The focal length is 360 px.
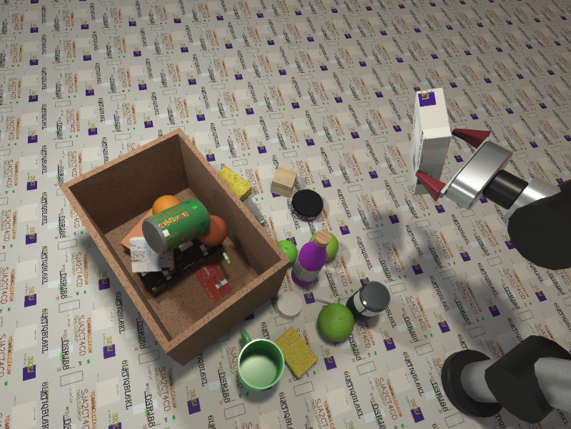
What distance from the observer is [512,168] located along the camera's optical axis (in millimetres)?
1146

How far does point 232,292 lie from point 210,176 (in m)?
0.28

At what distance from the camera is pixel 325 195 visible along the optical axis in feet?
3.31

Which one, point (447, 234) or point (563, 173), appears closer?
point (447, 234)

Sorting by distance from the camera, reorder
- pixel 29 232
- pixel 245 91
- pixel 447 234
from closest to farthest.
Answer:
pixel 29 232 → pixel 447 234 → pixel 245 91

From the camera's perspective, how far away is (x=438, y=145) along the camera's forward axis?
56.2cm

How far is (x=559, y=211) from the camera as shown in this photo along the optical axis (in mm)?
489

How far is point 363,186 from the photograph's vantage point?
3.411ft

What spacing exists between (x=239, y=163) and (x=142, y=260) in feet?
1.32

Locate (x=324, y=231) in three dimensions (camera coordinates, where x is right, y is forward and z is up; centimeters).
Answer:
(7.5, 69.6, -3.2)

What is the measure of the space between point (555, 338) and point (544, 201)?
1.936 ft

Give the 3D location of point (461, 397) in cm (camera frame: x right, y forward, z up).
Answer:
(37.7, 77.3, -39.2)

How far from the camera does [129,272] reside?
0.84m

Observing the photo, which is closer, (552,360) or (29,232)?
(552,360)

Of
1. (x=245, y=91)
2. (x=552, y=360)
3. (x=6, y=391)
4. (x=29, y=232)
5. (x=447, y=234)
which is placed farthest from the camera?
(x=245, y=91)

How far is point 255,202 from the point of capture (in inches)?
38.22

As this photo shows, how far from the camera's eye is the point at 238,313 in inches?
28.59

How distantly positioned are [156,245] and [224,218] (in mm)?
207

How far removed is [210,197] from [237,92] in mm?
465

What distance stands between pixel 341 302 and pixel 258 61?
0.84 meters

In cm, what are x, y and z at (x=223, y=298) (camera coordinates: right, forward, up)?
(-14.5, 83.9, -19.5)

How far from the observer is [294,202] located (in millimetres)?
945
